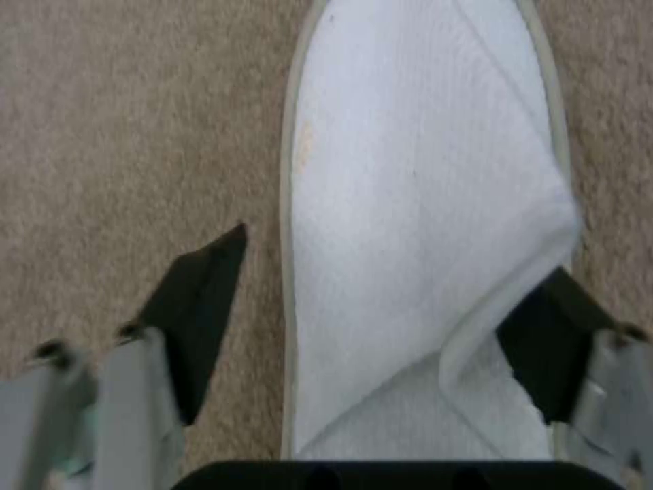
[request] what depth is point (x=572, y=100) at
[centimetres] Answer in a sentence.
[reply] Along the camera's viewing axis, point (x=572, y=100) is 13 centimetres out.
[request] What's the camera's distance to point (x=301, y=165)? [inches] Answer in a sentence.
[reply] From where the picture was taken, point (x=301, y=165) is about 6 inches away.
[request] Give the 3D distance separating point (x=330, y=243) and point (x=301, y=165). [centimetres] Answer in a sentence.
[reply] The estimated distance from point (x=301, y=165) to point (x=330, y=243) is 3 centimetres.
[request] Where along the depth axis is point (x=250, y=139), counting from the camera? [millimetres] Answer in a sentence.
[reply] Seen from the camera, point (x=250, y=139) lies at a depth of 155 millimetres.
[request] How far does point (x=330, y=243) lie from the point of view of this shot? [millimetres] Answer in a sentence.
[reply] Seen from the camera, point (x=330, y=243) lies at a depth of 136 millimetres.
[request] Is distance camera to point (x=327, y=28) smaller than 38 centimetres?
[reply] yes
